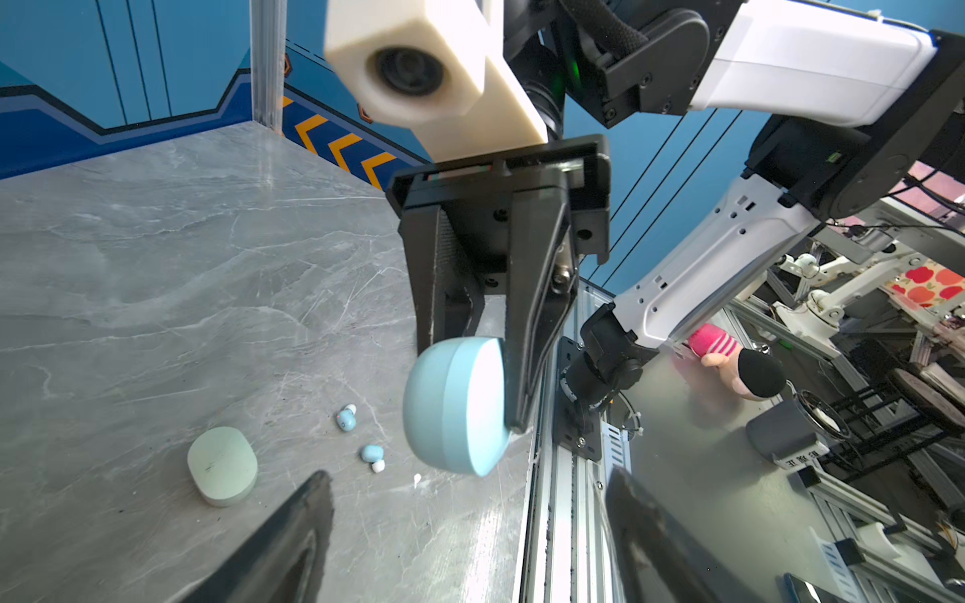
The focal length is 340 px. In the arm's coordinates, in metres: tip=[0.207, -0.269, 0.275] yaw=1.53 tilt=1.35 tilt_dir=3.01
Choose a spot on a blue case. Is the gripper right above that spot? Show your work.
Blue case: at (456, 407)
Spot straight below the gripper: below the image
Error right in the image: about -0.008 m
Error up in the image: about 0.017 m
Image right, in the arm's axes = (cos(yaw), sin(yaw)) = (cos(1.53), sin(1.53)) = (0.041, 0.999)
Image up, in the arm's axes = (-sin(yaw), cos(yaw)) = (-0.999, 0.041)
Move = error right * image right + error up * image up = -0.008 * (0.041, 0.999) + 0.017 * (-0.999, 0.041) = (-0.017, -0.007) m
Target = tip + move = (0.207, -0.269) + (-0.017, -0.007) = (0.190, -0.276) m
Length of the move = sqrt((-0.017)^2 + (-0.007)^2) = 0.018 m
Lined up (within 0.02 m)? 0.018 < 0.02, so yes
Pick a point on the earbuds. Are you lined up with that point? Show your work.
Earbuds: at (346, 417)
Spot straight below the gripper: below the image
Error right in the image: about -0.037 m
Error up in the image: about 0.155 m
Image right, in the arm's axes = (cos(yaw), sin(yaw)) = (cos(1.53), sin(1.53)) = (0.041, 0.999)
Image up, in the arm's axes = (-sin(yaw), cos(yaw)) = (-0.999, 0.041)
Move = error right * image right + error up * image up = -0.037 * (0.041, 0.999) + 0.155 * (-0.999, 0.041) = (-0.156, -0.031) m
Target = tip + move = (0.207, -0.269) + (-0.156, -0.031) = (0.051, -0.300) m
Length of the move = sqrt((-0.156)^2 + (-0.031)^2) = 0.159 m
Lined up (within 0.02 m)? 0.159 >= 0.02, so no
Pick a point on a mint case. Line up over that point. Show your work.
Mint case: at (221, 465)
Spot straight below the gripper: below the image
Error right in the image: about -0.120 m
Error up in the image: about 0.090 m
Image right, in the arm's axes = (cos(yaw), sin(yaw)) = (cos(1.53), sin(1.53)) = (0.041, 0.999)
Image up, in the arm's axes = (-sin(yaw), cos(yaw)) = (-0.999, 0.041)
Move = error right * image right + error up * image up = -0.120 * (0.041, 0.999) + 0.090 * (-0.999, 0.041) = (-0.095, -0.116) m
Target = tip + move = (0.207, -0.269) + (-0.095, -0.116) = (0.112, -0.385) m
Length of the move = sqrt((-0.095)^2 + (-0.116)^2) = 0.150 m
Lined up before the move (within 0.02 m)? 0.150 >= 0.02, so no
